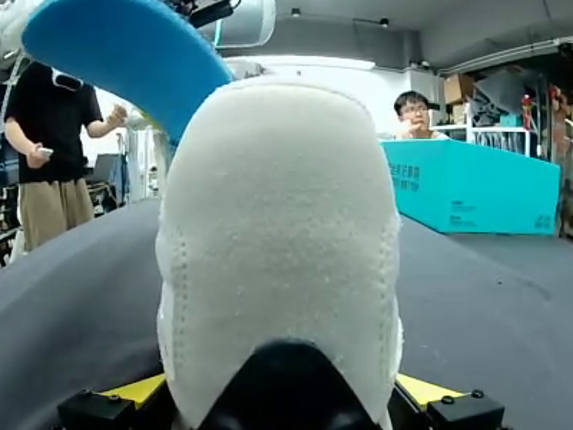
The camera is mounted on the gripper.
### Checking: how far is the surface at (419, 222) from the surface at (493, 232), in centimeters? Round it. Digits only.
13

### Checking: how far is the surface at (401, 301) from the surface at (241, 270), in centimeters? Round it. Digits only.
17

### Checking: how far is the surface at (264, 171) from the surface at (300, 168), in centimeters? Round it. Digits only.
1

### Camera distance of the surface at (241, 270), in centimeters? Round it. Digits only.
7

